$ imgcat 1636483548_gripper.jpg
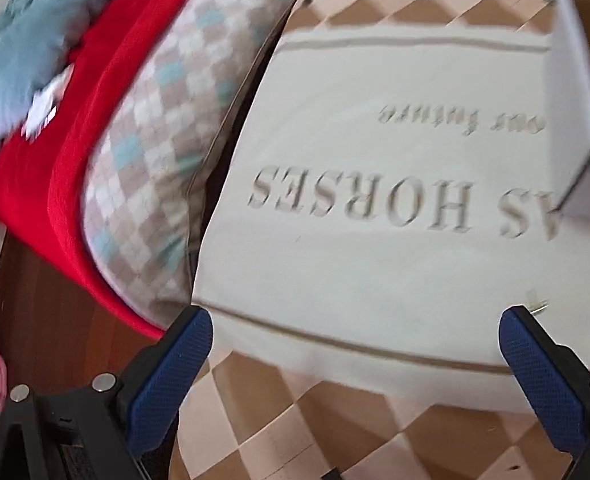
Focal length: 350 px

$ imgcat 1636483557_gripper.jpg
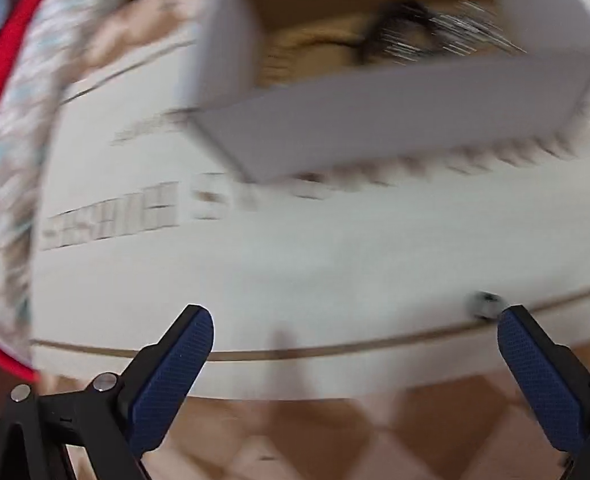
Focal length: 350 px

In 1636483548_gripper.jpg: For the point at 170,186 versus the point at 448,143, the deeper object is the point at 170,186.
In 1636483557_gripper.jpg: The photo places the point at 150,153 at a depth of 0.221 metres.
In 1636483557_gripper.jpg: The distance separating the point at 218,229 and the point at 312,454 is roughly 0.126 metres.
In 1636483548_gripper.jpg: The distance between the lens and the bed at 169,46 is 0.324 metres.
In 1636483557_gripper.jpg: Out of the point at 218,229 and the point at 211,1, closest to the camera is the point at 211,1.
